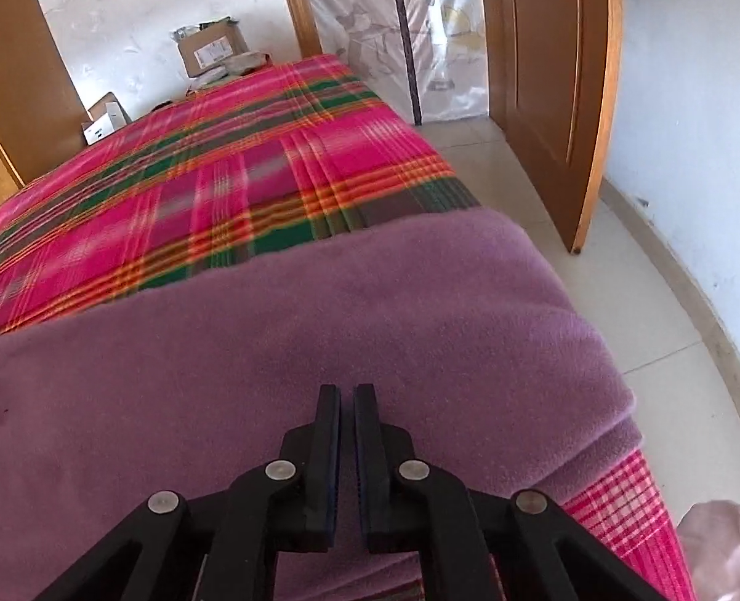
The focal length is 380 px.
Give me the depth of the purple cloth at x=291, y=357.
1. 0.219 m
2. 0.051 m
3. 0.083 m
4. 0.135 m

4.

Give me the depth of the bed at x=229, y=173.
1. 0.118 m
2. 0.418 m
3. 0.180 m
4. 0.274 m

4.

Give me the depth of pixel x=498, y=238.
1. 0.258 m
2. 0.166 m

2.

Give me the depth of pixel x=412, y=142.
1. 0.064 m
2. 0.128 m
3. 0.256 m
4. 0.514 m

3.

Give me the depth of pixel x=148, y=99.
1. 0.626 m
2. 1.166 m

2.

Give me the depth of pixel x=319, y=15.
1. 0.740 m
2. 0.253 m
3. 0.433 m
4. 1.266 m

4.

